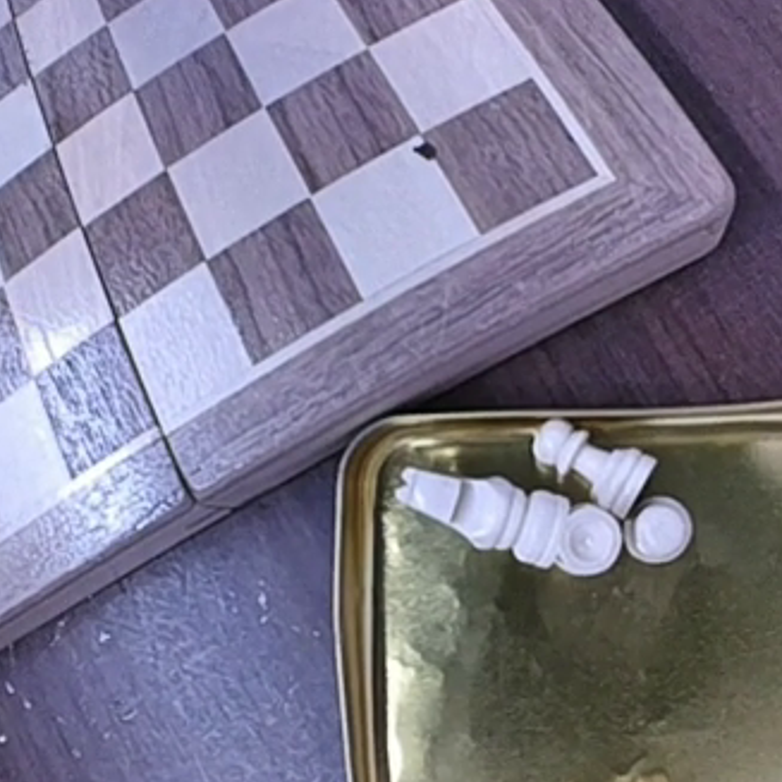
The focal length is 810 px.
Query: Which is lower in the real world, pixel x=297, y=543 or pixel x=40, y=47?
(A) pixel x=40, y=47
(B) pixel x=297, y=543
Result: B
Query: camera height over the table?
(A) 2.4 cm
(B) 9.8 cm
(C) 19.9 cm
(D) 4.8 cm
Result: C
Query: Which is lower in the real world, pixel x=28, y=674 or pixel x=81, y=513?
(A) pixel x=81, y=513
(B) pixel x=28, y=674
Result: B
